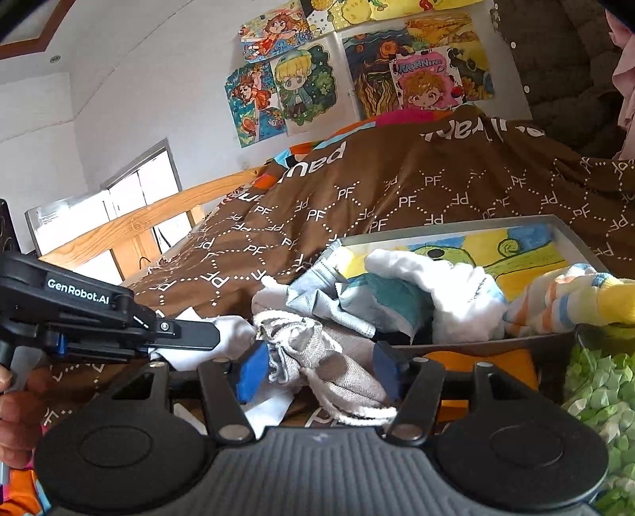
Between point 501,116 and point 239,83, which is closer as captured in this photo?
point 501,116

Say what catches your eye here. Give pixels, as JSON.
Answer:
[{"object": "grey cloth", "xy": [318, 357]}]

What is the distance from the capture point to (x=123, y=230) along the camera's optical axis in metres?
0.524

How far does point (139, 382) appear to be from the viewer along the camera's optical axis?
0.072m

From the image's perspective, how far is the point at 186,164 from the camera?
53.79 inches

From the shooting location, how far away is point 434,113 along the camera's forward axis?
0.608 m

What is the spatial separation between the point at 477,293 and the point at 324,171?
0.499 metres

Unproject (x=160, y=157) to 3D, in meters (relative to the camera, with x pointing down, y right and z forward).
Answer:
(-0.680, -0.927, 1.419)

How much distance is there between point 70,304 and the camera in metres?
0.101

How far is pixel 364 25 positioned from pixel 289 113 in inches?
19.13

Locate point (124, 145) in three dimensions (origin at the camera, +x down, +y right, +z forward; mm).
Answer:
(-855, -1291, 1468)

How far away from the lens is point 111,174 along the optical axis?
1.631 metres

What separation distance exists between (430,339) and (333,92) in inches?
42.02

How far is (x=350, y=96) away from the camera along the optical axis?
0.959 metres

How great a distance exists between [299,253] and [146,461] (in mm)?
455

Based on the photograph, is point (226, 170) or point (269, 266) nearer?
point (269, 266)

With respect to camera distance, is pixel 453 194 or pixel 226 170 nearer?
pixel 453 194

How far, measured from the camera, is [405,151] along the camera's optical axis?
56.7cm
